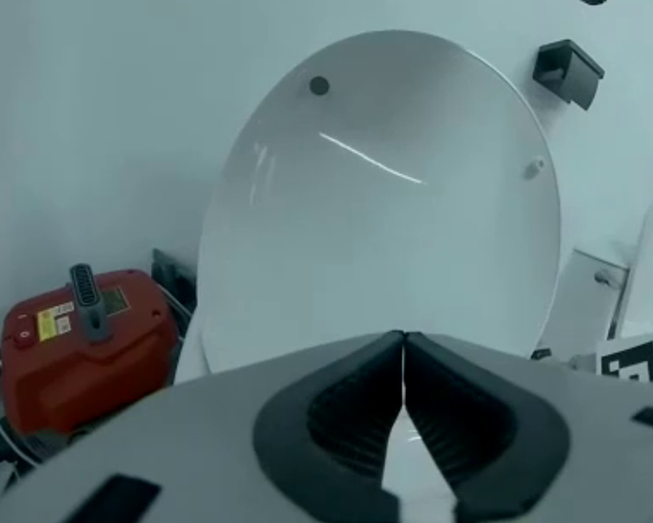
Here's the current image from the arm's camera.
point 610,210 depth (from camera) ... 23.6 inches
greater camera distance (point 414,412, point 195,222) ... point 195,222
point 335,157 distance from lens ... 7.8 inches
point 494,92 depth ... 7.5 inches
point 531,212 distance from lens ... 9.1 inches
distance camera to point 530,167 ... 8.6 inches
